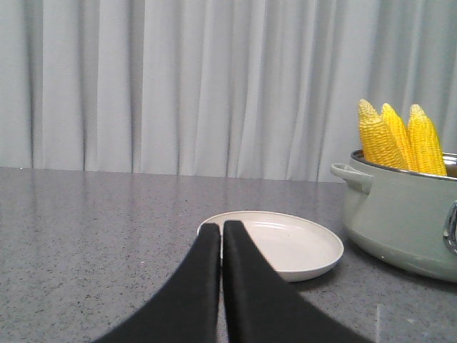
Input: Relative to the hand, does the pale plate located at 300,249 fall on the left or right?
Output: I'd say right.
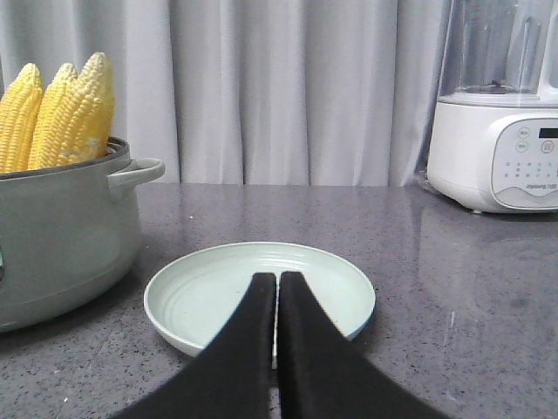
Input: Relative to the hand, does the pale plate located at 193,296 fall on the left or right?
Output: I'd say left.
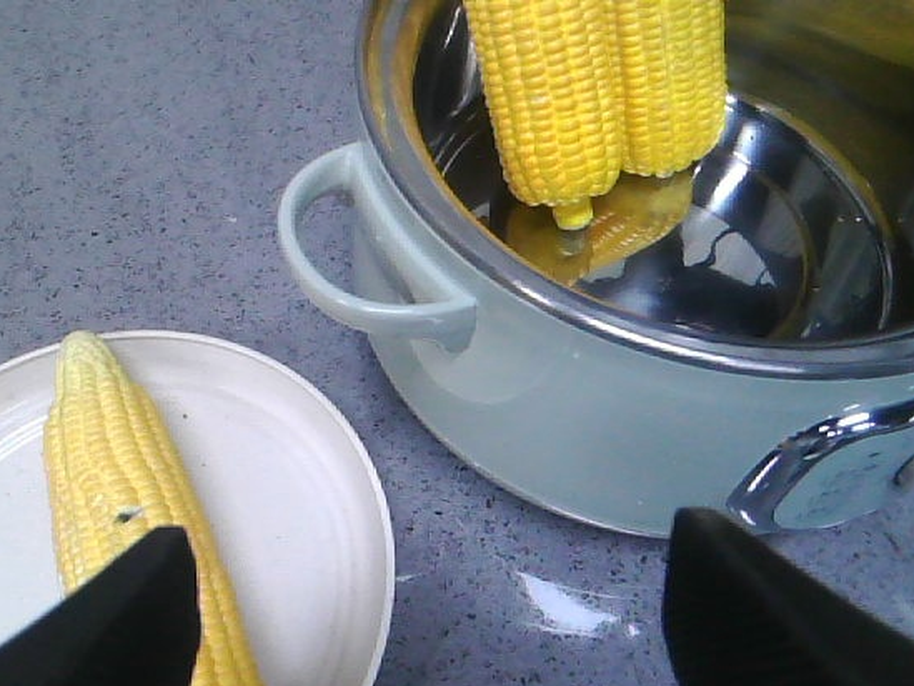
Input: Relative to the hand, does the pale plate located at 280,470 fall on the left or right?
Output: I'd say left.
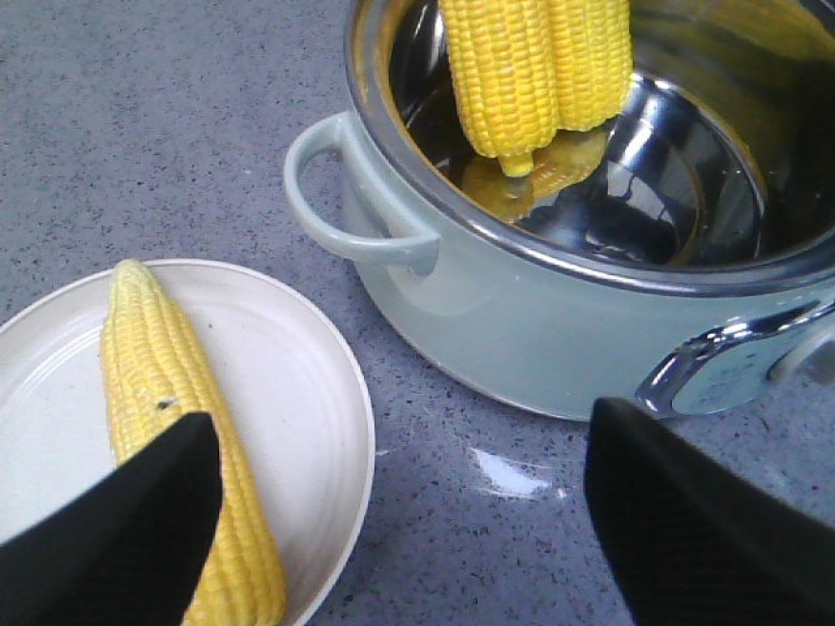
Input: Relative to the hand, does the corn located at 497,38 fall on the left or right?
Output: I'd say right.
